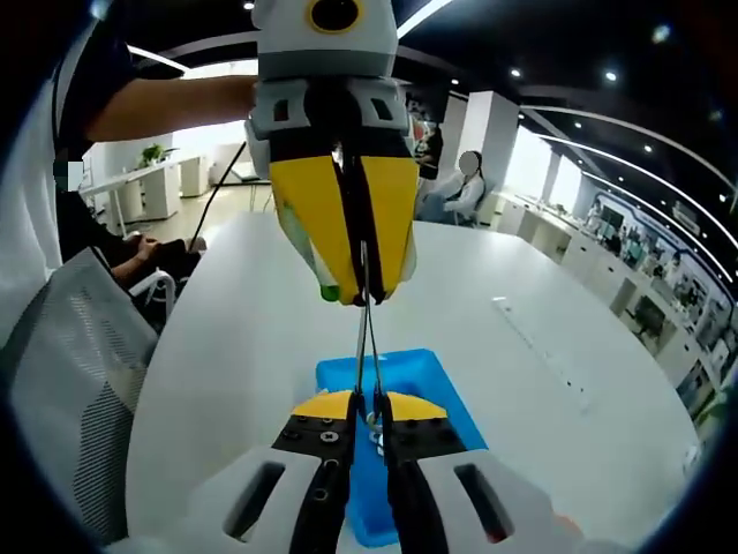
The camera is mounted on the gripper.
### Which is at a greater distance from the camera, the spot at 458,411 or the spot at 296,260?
spot at 296,260

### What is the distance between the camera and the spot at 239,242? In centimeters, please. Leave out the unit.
48.3

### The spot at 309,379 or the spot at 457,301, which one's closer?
spot at 309,379

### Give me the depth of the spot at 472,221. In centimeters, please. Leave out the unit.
205.8

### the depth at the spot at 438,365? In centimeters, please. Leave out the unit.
22.8

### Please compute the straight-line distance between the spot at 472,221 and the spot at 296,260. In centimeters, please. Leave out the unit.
199.2

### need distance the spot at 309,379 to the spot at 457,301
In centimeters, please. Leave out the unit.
30.2

